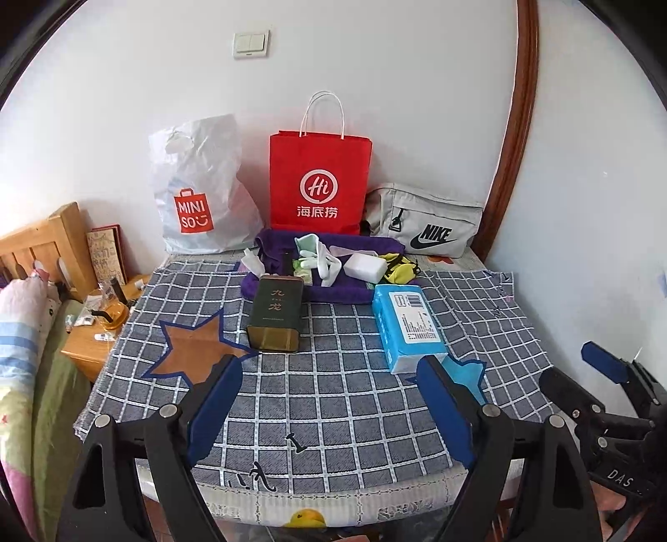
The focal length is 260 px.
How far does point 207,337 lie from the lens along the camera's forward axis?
401mm

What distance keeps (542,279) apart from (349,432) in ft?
2.293

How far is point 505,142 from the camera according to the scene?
0.600 metres

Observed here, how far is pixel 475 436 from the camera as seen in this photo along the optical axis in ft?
0.206

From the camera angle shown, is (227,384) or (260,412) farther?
(260,412)

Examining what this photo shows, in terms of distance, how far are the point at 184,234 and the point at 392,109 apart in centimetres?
62.1

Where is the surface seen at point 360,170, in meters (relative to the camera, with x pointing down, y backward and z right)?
(-0.276, -0.544, 0.071)

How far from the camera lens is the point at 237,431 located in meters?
0.291

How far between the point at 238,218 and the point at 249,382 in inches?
14.05

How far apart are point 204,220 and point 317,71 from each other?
46.4 centimetres

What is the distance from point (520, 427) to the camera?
6.1cm

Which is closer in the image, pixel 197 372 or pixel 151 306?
pixel 197 372

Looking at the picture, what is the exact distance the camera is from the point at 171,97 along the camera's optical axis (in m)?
0.438

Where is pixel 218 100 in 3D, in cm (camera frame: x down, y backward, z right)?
(-48.6, -47.9, -28.5)

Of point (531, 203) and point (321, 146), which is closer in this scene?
point (321, 146)

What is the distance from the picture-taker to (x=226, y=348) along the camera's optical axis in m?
0.391

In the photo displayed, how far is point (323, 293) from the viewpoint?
1.585 feet

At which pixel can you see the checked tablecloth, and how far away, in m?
(354, 400), 0.348 m
